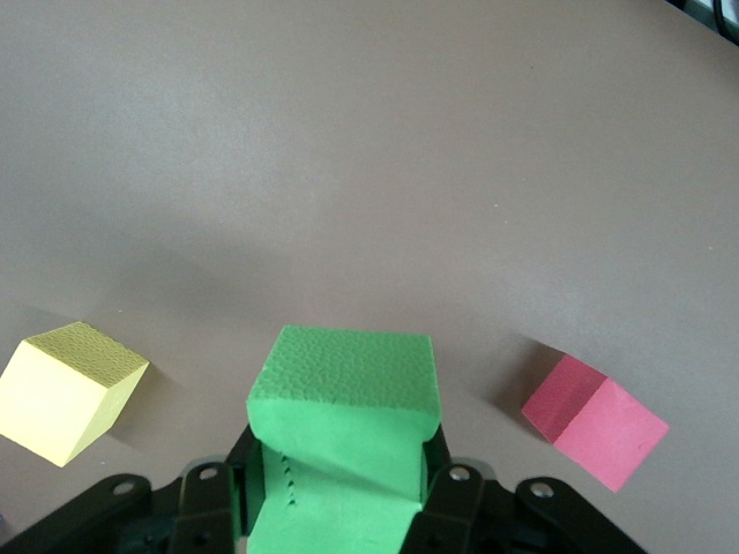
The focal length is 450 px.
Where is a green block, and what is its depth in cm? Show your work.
Location: (344, 406)
Edges: (261, 440), (427, 440)
Apparent size = 427 - 261 = 166 px
Real size ≈ 5.1 cm
Depth = focal length * real size / apparent size = 450 * 5.1 / 166 = 13.8 cm
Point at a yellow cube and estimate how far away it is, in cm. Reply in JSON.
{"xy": [67, 381], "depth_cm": 27.9}
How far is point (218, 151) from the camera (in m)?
0.324
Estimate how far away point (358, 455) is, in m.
0.137
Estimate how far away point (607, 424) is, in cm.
29.7
